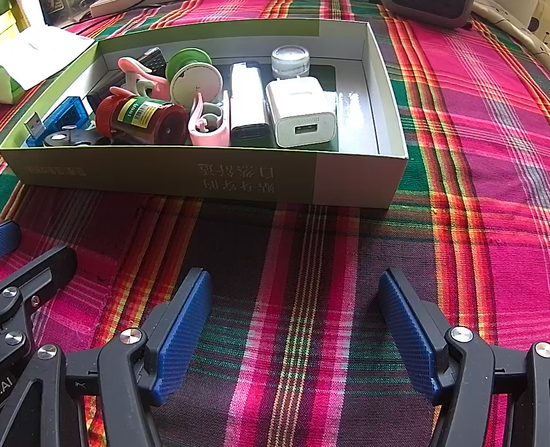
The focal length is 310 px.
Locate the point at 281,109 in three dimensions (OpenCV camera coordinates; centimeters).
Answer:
(0.3, -6.0, 15.4)

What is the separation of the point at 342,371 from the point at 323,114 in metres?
0.122

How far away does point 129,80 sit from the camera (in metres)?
0.163

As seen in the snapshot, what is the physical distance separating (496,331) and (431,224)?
0.062m

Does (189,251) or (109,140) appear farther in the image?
(109,140)

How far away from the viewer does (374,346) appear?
110mm

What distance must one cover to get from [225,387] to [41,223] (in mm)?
146

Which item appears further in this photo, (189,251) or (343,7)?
(343,7)

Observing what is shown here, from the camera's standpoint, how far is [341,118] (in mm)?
179

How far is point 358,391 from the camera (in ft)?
0.332

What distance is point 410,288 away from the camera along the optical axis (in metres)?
0.098

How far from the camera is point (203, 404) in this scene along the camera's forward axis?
10.2cm

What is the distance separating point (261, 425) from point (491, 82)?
0.306 meters

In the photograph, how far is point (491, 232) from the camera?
0.131 metres

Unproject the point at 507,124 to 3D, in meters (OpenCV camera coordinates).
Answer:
(0.177, -0.072, 0.178)

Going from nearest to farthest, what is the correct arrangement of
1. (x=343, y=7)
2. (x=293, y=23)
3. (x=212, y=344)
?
(x=212, y=344), (x=293, y=23), (x=343, y=7)

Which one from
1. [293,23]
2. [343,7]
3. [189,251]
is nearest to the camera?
[189,251]

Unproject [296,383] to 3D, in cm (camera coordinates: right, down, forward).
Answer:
(0.7, 6.0, 10.5)

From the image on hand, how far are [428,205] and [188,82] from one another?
0.156 metres

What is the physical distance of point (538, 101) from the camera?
19.6 cm

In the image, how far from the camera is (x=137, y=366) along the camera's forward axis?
2.75 inches

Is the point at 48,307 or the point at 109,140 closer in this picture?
the point at 48,307

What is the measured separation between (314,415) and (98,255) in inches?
4.86
